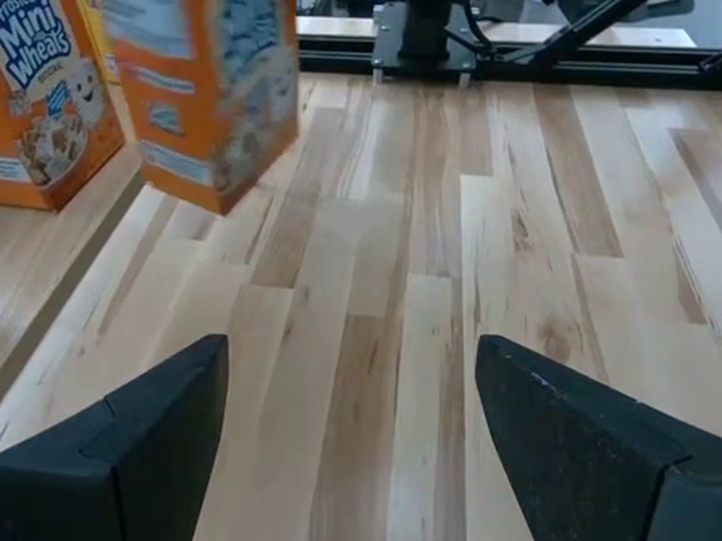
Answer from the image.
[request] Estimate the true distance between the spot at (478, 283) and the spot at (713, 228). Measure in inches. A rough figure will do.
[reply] roughly 9 inches
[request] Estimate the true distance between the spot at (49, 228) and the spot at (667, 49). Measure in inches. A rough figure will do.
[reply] roughly 29 inches
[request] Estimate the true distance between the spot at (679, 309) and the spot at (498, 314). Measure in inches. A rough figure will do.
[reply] roughly 5 inches
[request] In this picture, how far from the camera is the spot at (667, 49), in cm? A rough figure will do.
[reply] 69 centimetres.
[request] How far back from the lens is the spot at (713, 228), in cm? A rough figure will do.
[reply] About 49 centimetres.
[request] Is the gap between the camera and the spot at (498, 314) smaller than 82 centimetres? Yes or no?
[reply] Yes.
